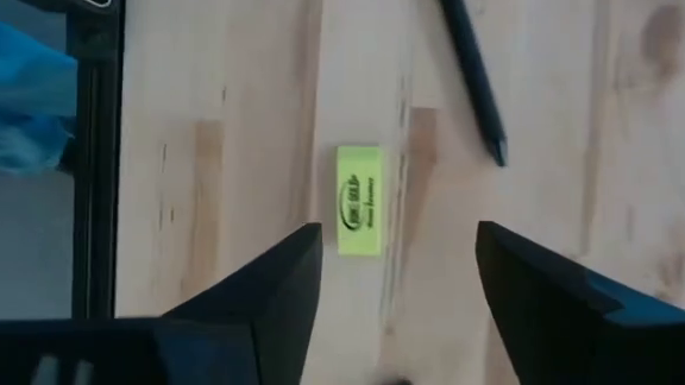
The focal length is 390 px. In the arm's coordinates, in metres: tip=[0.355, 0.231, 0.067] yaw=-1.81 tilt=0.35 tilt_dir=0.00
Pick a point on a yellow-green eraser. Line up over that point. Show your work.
Yellow-green eraser: at (359, 214)
Going straight down, the gripper lands at: (403, 210)
Error right in the image ≈ -0.020 m
Error up in the image ≈ -0.002 m
Image right, in the arm's axes = (cos(yaw), sin(yaw)) = (cos(-1.81), sin(-1.81)) = (-0.237, -0.972)
Image up, in the arm's axes = (-sin(yaw), cos(yaw)) = (0.972, -0.237)
Move = error right × image right + error up × image up = -0.020 × (-0.237, -0.972) + (-0.002) × (0.972, -0.237) = (0.003, 0.020) m
New position = tip + move = (0.355, 0.231) + (0.003, 0.020) = (0.358, 0.251) m
Distance to move = √(0.003² + 0.020²) = 0.02022 m
Lined up before the move (within 0.02 m)? 0.02022 ≥ 0.02, so no
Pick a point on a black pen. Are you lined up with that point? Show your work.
Black pen: at (466, 58)
Going straight down, the gripper lands at: (403, 210)
Error right in the image ≈ 0.028 m
Error up in the image ≈ 0.068 m
Image right, in the arm's axes = (cos(yaw), sin(yaw)) = (cos(-1.81), sin(-1.81)) = (-0.237, -0.972)
Image up, in the arm's axes = (-sin(yaw), cos(yaw)) = (0.972, -0.237)
Move = error right × image right + error up × image up = 0.028 × (-0.237, -0.972) + 0.068 × (0.972, -0.237) = (0.059, -0.043) m
New position = tip + move = (0.355, 0.231) + (0.059, -0.043) = (0.414, 0.188) m
Distance to move = √(0.059² + (-0.043)²) = 0.073 m
Lined up (within 0.02 m)? 0.073 ≥ 0.02, so no
